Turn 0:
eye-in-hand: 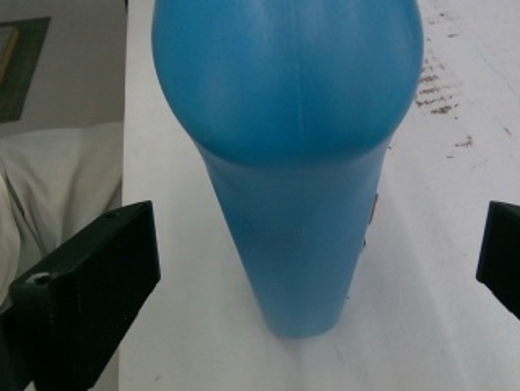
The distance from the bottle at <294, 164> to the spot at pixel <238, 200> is 19 mm.
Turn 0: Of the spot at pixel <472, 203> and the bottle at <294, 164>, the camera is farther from the spot at pixel <472, 203>.
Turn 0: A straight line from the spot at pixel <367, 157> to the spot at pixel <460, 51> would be 296 mm long.
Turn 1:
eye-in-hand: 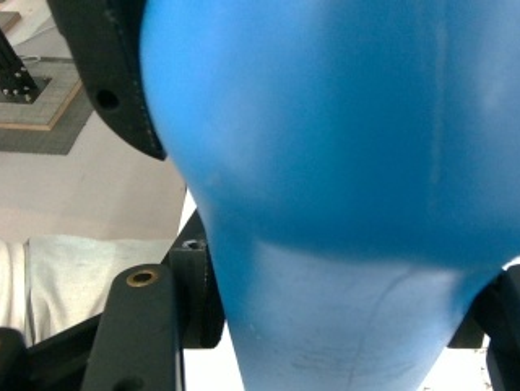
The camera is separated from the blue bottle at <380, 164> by 40 mm.
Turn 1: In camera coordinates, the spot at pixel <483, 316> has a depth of 72 mm.
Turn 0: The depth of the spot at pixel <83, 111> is 1191 mm.
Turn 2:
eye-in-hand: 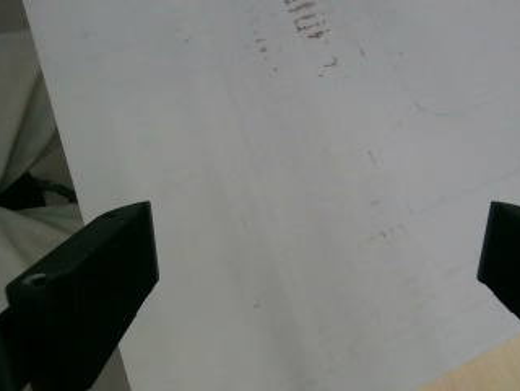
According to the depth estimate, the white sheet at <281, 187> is 289 mm from the camera.
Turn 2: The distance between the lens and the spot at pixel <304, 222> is 283 mm.
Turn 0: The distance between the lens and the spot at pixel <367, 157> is 60 mm.
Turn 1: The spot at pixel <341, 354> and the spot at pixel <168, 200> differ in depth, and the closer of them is the spot at pixel <341, 354>.
